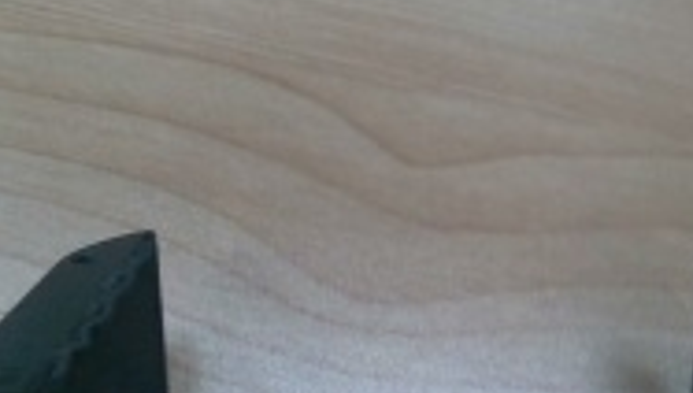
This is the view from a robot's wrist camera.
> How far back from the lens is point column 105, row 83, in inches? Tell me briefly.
Maybe 5.3 inches.
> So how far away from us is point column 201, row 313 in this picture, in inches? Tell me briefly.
It's roughly 4.4 inches from the lens.
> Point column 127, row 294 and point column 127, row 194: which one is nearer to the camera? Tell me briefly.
Point column 127, row 294 is nearer the lens.
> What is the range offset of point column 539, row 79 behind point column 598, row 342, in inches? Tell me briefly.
1.0 inches.
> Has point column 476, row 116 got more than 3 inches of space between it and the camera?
Yes
